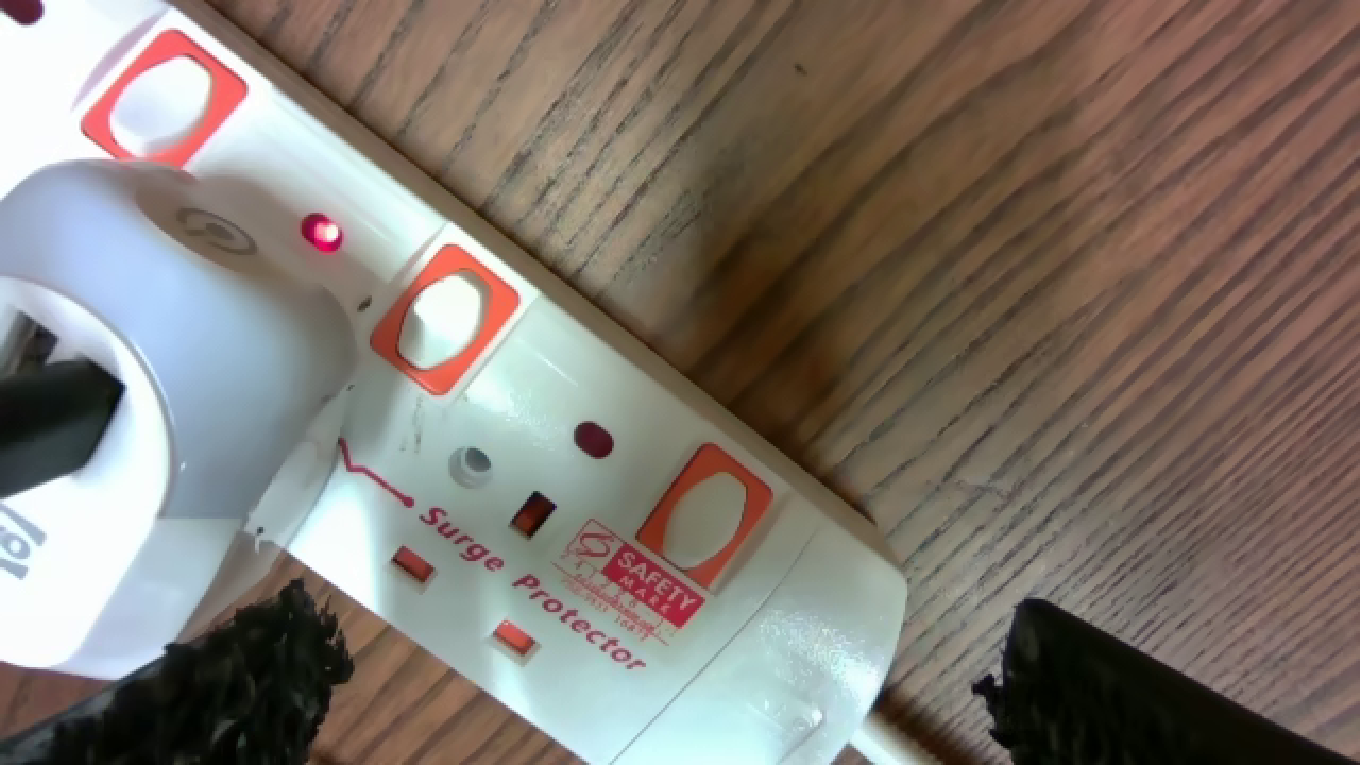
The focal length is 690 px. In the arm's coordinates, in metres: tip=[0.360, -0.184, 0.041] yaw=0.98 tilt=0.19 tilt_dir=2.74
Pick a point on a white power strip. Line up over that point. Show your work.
White power strip: pixel (702, 574)
Going straight down, the gripper lands at: (678, 550)
Offset right in the picture: about 0.004 m
Offset up in the picture: about -0.004 m
Picture right, in the arm's axes = (cos(yaw), sin(yaw)) = (cos(0.98), sin(0.98)) = (0.557, 0.830)
Picture up, in the arm's axes = (-sin(yaw), cos(yaw)) = (-0.830, 0.557)
Move = offset right * picture right + offset up * picture up = 0.004 * (0.557, 0.830) + (-0.004) * (-0.830, 0.557) = (0.006, 0.001) m
New position = tip + move = (0.360, -0.184) + (0.006, 0.001) = (0.366, -0.183) m
Length of the move = sqrt(0.006^2 + 0.001^2) = 0.006 m
Lined up before the move (within 0.02 m)? 0.006 < 0.02, so yes
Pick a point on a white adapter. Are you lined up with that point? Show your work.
White adapter: pixel (128, 468)
Going straight down, the gripper lands at: (678, 550)
Offset right in the picture: about -0.066 m
Offset up in the picture: about 0.026 m
Picture right, in the arm's axes = (cos(yaw), sin(yaw)) = (cos(0.98), sin(0.98)) = (0.557, 0.830)
Picture up, in the arm's axes = (-sin(yaw), cos(yaw)) = (-0.830, 0.557)
Move = offset right * picture right + offset up * picture up = -0.066 * (0.557, 0.830) + 0.026 * (-0.830, 0.557) = (-0.058, -0.040) m
New position = tip + move = (0.360, -0.184) + (-0.058, -0.040) = (0.302, -0.224) m
Length of the move = sqrt((-0.058)^2 + (-0.040)^2) = 0.070 m
Lined up (within 0.02 m)? 0.070 >= 0.02, so no
